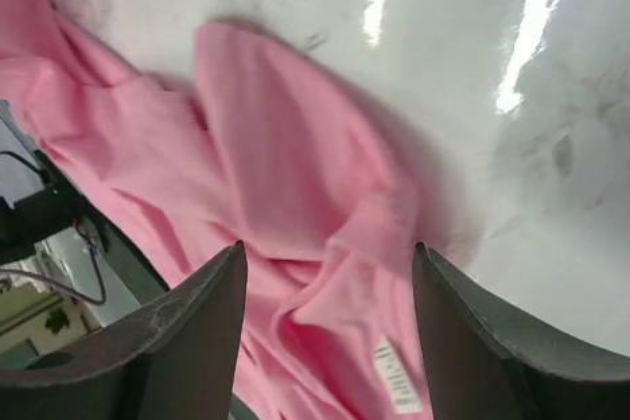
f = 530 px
How far laterally do the gripper fingers have to travel to be aligned with the white label located at (x=388, y=366)?
A. left 2.9 centimeters
B. right 2.9 centimeters

B. right 2.9 centimeters

Measured only along the gripper's pointing direction, how far away from the fingertips is the pink cloth located at (x=269, y=162)?
A. 6.8 centimeters
B. 3.4 centimeters

A. 6.8 centimeters

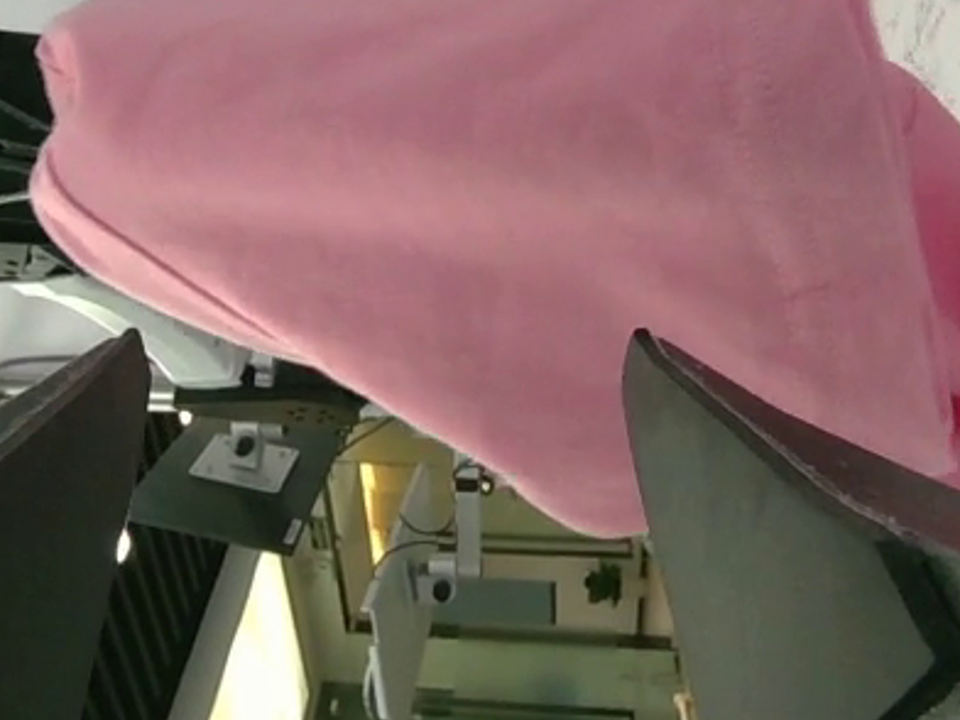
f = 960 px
How far laterally do the gripper fingers have to travel to be aligned with the pink cloth located at (x=542, y=89)?
A. left 3.0 centimeters
B. right 3.0 centimeters

B. right 3.0 centimeters

Measured only along the gripper's pointing direction, how far away from the fingertips is the pink cloth located at (x=542, y=89)?
A. 2.2 centimeters
B. 5.5 centimeters
C. 3.5 centimeters
D. 1.4 centimeters

B. 5.5 centimeters

